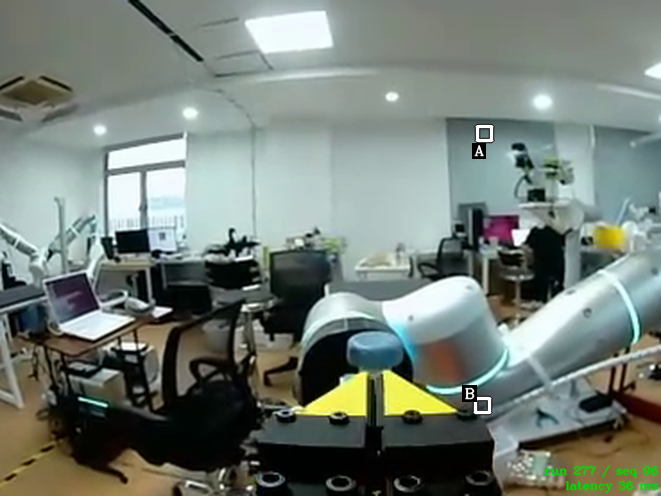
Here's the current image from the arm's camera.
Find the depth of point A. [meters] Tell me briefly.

Approximately 4.80 m.

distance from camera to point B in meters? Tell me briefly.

Close to 0.36 m.

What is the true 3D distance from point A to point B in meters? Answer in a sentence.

My estimate is 5.16 m.

